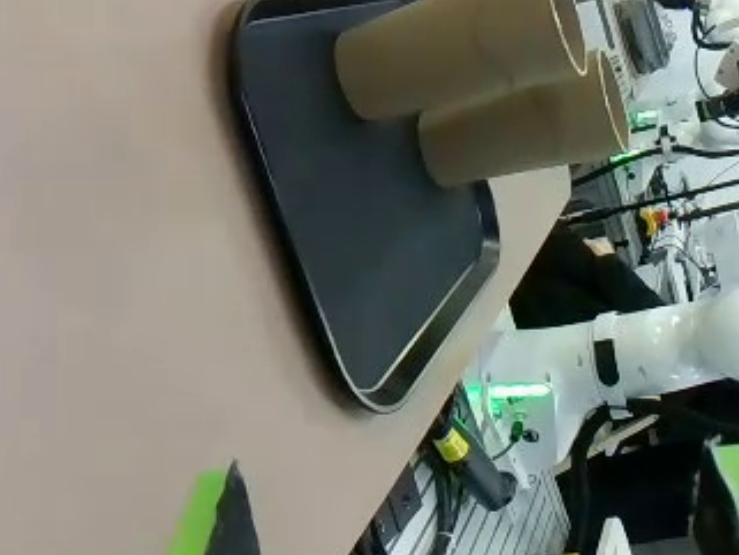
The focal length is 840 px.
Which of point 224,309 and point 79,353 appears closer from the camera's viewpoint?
point 79,353

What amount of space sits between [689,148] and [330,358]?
2089 mm

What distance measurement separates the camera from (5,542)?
26.6 centimetres

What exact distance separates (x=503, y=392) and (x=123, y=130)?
0.746 meters

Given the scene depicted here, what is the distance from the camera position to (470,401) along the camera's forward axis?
1.001 metres

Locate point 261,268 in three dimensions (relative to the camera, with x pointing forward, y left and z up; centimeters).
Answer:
(44.2, 5.8, 0.4)

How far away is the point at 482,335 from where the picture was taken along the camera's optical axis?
705 mm

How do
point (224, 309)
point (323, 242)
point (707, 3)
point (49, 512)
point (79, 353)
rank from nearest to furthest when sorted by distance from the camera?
point (49, 512)
point (79, 353)
point (224, 309)
point (323, 242)
point (707, 3)

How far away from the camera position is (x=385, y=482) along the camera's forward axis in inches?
20.25

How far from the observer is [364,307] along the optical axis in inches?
20.95

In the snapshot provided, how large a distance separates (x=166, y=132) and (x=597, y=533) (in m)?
1.093

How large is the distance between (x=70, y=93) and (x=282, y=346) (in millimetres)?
178

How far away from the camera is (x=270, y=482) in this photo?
411 mm

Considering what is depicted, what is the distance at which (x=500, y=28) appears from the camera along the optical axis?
487 millimetres

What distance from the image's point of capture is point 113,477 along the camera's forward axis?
32.1 centimetres

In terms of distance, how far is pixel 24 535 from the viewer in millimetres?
275

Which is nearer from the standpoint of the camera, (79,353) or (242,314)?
(79,353)

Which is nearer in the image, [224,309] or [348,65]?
[224,309]

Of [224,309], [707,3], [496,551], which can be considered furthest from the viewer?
[707,3]

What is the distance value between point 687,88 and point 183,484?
107.28 inches

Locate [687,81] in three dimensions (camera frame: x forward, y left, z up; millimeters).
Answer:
(2688, -1097, 674)

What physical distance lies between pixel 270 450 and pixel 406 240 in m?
0.235

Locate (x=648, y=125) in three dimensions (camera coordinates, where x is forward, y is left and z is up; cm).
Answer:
(267.1, -93.7, 50.8)
